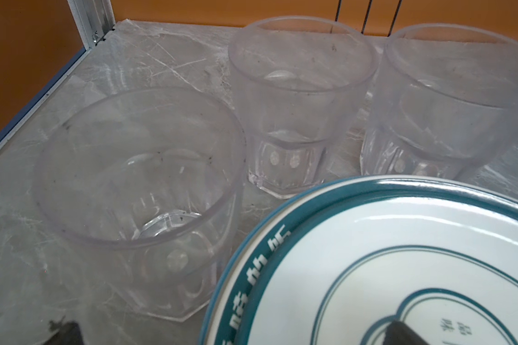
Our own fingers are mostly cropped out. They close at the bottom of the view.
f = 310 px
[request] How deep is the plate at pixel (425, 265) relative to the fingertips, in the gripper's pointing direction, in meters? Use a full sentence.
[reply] Ignoring sideways offset, the plate at pixel (425, 265) is ahead of the fingertips along the gripper's pointing direction by 0.049 m.
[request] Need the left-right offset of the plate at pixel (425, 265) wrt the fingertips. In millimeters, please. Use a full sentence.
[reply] The lateral offset of the plate at pixel (425, 265) from the gripper fingertips is 93 mm right.
